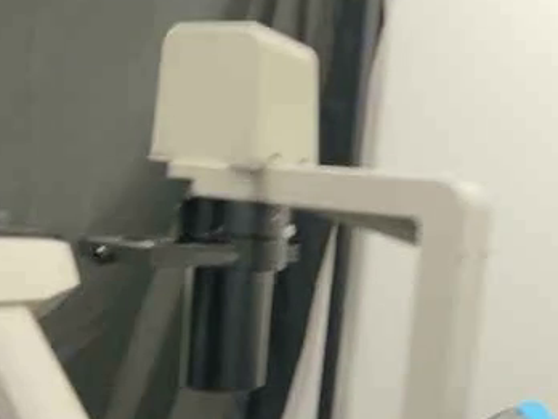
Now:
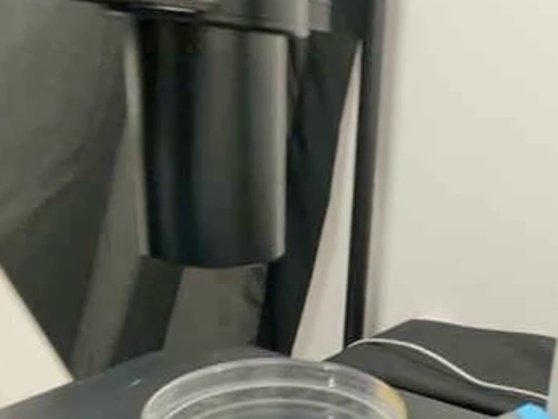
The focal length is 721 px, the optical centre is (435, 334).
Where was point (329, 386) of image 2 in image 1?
out of view
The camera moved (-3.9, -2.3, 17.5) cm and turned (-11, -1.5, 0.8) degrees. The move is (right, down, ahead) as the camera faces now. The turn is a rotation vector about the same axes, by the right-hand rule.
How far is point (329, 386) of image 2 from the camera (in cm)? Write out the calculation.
Same point in image 1: out of view, so can't triangulate
Depth by eye ≈ 28.3 cm
